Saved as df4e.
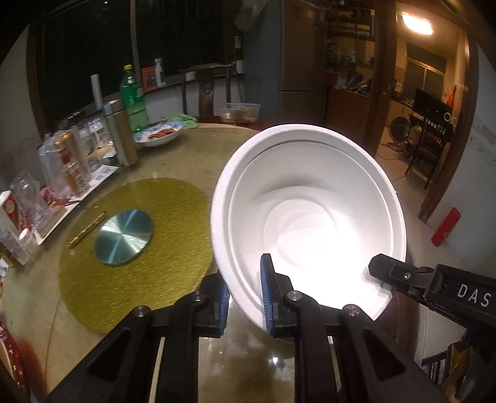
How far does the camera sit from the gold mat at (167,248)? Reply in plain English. Approximately 250 millimeters.
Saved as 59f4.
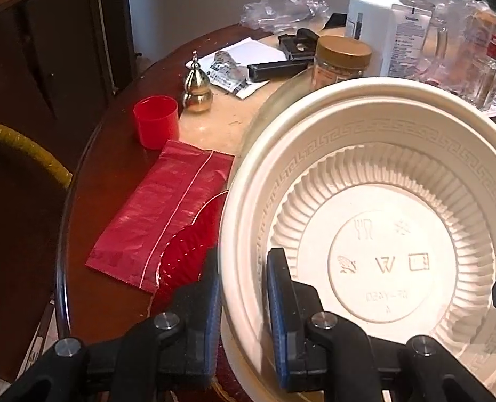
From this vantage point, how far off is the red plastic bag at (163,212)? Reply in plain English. I'd say 286 millimeters.
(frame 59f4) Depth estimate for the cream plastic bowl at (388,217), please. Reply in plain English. It's 148 millimeters away.
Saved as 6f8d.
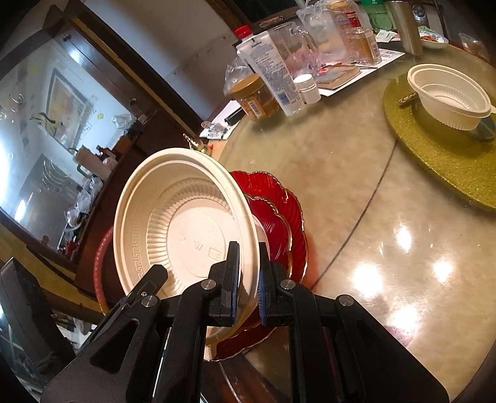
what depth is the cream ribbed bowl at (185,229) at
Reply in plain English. The cream ribbed bowl at (185,229) sits about 164 millimeters away.
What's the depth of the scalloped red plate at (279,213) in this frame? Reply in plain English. 168 millimeters from the camera.
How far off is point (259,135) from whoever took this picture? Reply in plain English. About 369 millimeters.
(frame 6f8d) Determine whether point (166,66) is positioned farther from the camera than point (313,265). Yes
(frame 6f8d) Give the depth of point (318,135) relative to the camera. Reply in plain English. It's roughly 278 millimeters from the lens.
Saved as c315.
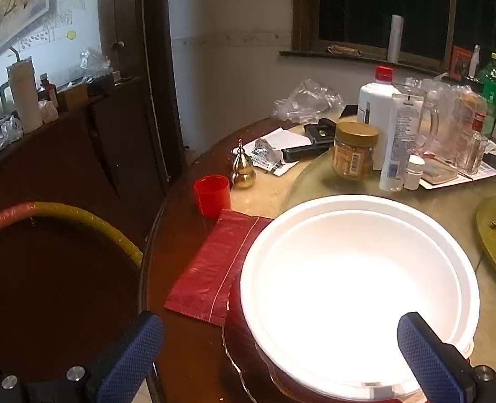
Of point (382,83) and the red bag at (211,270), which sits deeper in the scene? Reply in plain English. Point (382,83) lies farther out.
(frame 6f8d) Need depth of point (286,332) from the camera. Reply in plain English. Approximately 158 millimeters.
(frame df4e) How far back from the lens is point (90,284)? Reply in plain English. Point (90,284) sits about 195 millimeters away.
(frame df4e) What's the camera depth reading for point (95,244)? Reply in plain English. I'd estimate 243 millimeters.
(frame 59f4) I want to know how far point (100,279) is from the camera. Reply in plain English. I'd say 252 millimeters.
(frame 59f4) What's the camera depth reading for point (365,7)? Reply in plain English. Somewhere near 329 millimeters.
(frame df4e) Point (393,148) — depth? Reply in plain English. Point (393,148) sits about 2323 millimeters away.
